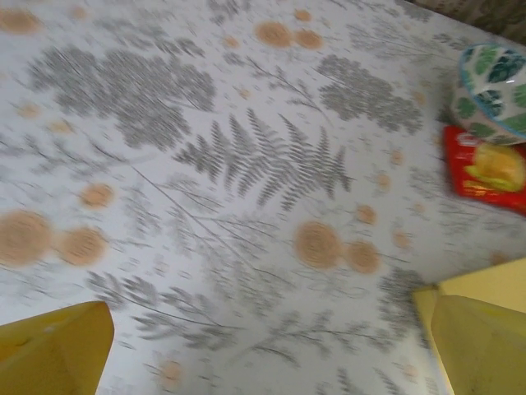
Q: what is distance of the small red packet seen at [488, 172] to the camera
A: 32.4 cm.
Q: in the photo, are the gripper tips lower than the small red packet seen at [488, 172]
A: Yes.
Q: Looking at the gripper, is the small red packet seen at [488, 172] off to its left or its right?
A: Right.
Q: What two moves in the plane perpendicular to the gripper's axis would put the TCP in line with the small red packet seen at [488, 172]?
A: 22.5 cm to the right / 4.6 cm down.
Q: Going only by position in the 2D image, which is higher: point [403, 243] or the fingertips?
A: Point [403, 243].
